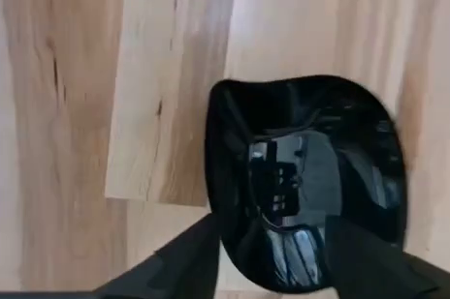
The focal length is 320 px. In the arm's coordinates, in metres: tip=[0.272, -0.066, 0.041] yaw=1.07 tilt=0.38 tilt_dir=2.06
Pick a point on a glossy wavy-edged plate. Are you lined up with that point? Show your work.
Glossy wavy-edged plate: at (305, 182)
Where the gripper would land: (262, 220)
Gap right in the image ≈ 0.020 m
Gap up in the image ≈ 0.016 m
Image right, in the arm's axes = (cos(yaw), sin(yaw)) = (cos(1.07), sin(1.07)) = (0.480, 0.877)
Image up, in the arm's axes = (-sin(yaw), cos(yaw)) = (-0.877, 0.480)
Move = gap right × image right + gap up × image up = 0.020 × (0.480, 0.877) + 0.016 × (-0.877, 0.480) = (-0.004, 0.025) m
Goal = tip + move = (0.272, -0.066) + (-0.004, 0.025) = (0.268, -0.041) m
Distance to move = √((-0.004)² + 0.025²) = 0.025 m
Lined up (within 0.02 m)? 0.025 ≥ 0.02, so no
